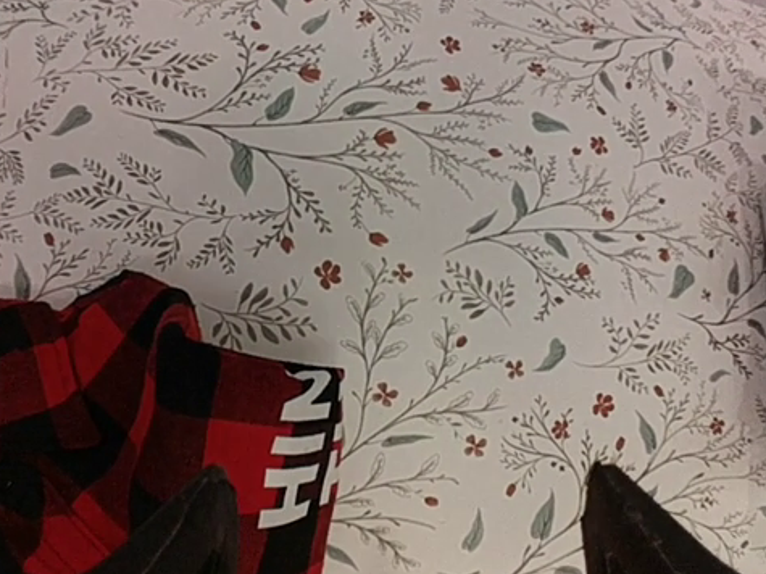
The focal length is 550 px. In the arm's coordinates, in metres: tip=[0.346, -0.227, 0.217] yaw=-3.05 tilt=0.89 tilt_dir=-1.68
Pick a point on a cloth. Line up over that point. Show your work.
Cloth: at (62, 424)
Spot straight below the gripper: (330, 466)
Error right in the picture ≈ -0.133 m
Error up in the picture ≈ 0.005 m
Picture right, in the arm's axes = (cos(yaw), sin(yaw)) = (cos(-3.05), sin(-3.05)) = (-0.996, -0.091)
Picture up, in the arm's axes = (-sin(yaw), cos(yaw)) = (0.091, -0.996)
Move = error right * picture right + error up * picture up = -0.133 * (-0.996, -0.091) + 0.005 * (0.091, -0.996) = (0.133, 0.007) m
Goal = tip + move = (0.346, -0.227) + (0.133, 0.007) = (0.479, -0.220) m
Length of the move = sqrt(0.133^2 + 0.007^2) = 0.133 m
Lined up before moving (within 0.02 m)? 0.133 >= 0.02, so no
